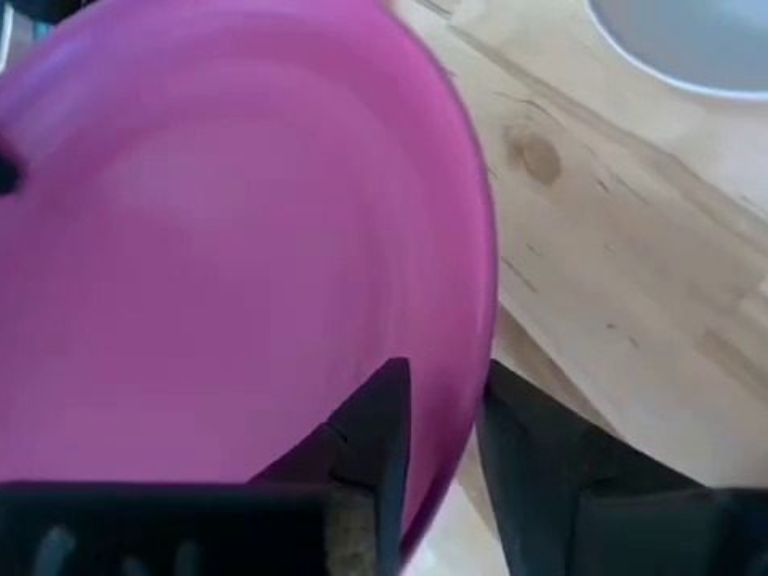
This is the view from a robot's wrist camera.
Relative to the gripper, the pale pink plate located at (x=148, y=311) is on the left.
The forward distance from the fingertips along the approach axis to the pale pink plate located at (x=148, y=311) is 48mm.
